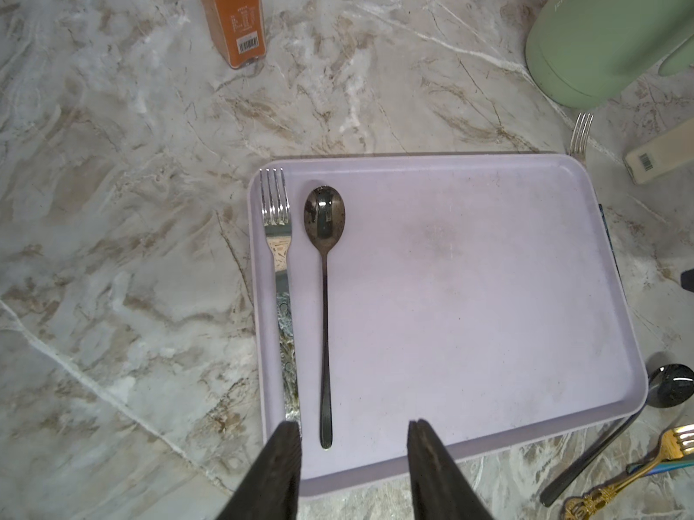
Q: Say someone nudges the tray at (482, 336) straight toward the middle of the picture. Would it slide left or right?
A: Left.
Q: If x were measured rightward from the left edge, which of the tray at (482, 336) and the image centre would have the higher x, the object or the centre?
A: The object.
